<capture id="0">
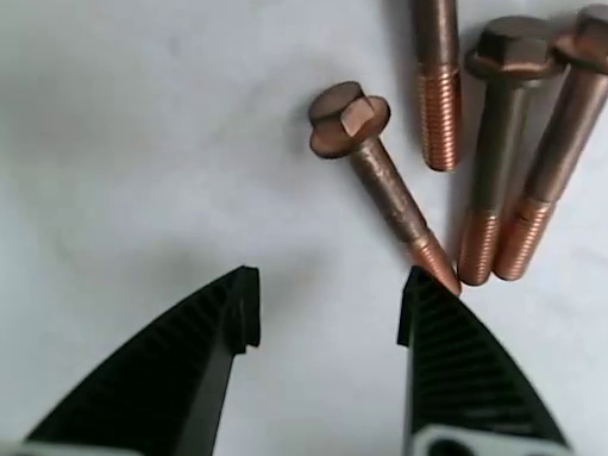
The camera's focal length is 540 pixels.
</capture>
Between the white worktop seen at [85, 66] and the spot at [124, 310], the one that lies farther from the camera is the spot at [124, 310].
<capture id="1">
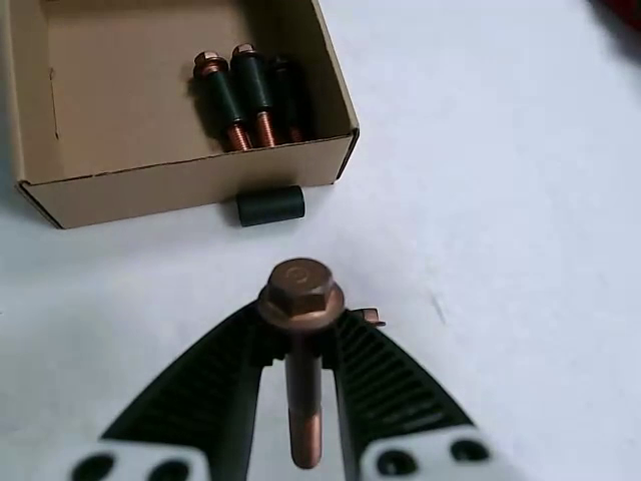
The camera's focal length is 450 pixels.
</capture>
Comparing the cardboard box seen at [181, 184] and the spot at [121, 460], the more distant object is the cardboard box seen at [181, 184].
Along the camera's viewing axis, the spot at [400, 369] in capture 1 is 102 mm out.
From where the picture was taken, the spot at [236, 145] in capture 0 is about 153 mm away.
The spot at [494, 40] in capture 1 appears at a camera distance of 387 mm.
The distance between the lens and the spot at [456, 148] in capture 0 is 147 mm.
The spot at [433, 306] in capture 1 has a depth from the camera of 289 mm.
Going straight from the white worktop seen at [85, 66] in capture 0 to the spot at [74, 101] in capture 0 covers 11 mm.
